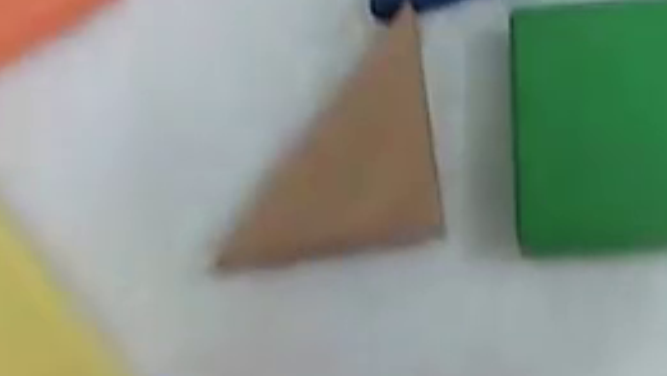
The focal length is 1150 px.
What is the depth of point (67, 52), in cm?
18.7
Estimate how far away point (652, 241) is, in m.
0.166
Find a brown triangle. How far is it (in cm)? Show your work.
Position in the image: (353, 188)
Edge pixels: (307, 132), (436, 236)
Apparent size = √((436 − 307)² + (236 − 132)²) = 166 px
Actual size ≈ 2.6 cm
Depth = focal length × actual size ÷ apparent size = 1150 × 2.6 ÷ 166 = 18.0 cm
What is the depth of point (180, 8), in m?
0.186
